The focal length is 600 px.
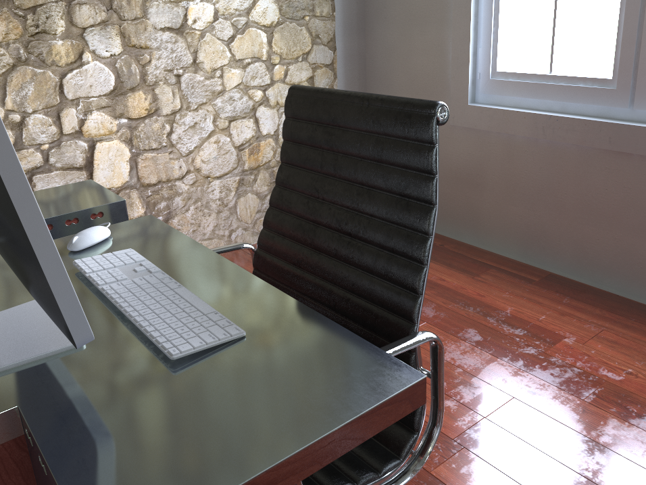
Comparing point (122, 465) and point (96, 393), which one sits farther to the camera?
point (96, 393)

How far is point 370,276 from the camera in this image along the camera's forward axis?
112cm

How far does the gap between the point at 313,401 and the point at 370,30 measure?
112 inches

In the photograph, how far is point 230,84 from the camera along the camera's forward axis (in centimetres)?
282

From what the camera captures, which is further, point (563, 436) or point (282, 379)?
point (563, 436)

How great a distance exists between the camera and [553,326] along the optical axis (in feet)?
7.46

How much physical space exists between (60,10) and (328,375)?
210cm

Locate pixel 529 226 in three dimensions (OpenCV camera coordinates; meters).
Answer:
(0.96, -0.08, 2.79)

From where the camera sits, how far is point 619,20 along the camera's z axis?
7.50 feet

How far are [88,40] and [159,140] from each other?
20.3 inches

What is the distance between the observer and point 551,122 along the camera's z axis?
8.34 ft

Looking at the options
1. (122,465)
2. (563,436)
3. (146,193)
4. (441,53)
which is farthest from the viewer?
(441,53)

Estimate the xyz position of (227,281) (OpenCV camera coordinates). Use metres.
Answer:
(-0.17, 0.07, 1.06)

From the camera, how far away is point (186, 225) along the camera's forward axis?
2.87 meters

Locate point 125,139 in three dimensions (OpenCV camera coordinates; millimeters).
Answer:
(-861, -450, 2575)

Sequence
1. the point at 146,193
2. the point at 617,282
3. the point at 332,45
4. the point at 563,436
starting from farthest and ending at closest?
the point at 332,45, the point at 146,193, the point at 617,282, the point at 563,436

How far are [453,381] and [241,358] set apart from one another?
51.5 inches

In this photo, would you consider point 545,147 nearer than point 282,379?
No

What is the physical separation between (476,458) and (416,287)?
0.85m

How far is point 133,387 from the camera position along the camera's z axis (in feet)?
2.57

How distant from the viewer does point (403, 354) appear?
3.49 ft

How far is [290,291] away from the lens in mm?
1303

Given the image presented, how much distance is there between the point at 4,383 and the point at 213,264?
42cm
